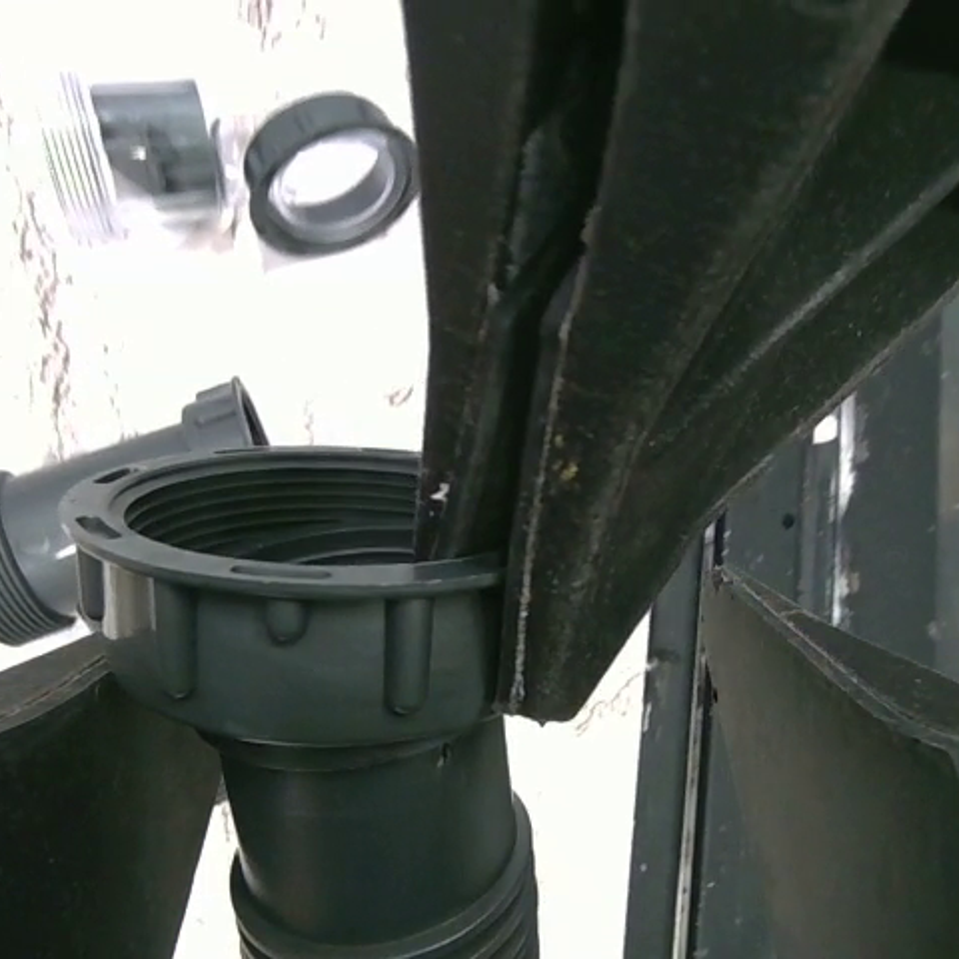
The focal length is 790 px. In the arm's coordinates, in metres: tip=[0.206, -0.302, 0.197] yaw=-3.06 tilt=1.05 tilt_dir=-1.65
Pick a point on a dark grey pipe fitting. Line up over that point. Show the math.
Dark grey pipe fitting: at (6, 550)
Spot straight below the gripper: (477, 587)
Offset right in the image ≈ -0.119 m
Offset up in the image ≈ 0.014 m
Image right, in the arm's axes = (cos(yaw), sin(yaw)) = (cos(-3.06), sin(-3.06)) = (-0.997, -0.082)
Image up, in the arm's axes = (-sin(yaw), cos(yaw)) = (0.082, -0.997)
Move = offset right × image right + offset up × image up = -0.119 × (-0.997, -0.082) + 0.014 × (0.082, -0.997) = (0.120, -0.004) m
Goal = tip + move = (0.206, -0.302) + (0.120, -0.004) = (0.326, -0.306) m
Distance to move = √(0.120² + (-0.004)²) = 0.120 m
Lined up to begin with (within 0.02 m)? 0.120 ≥ 0.02, so no
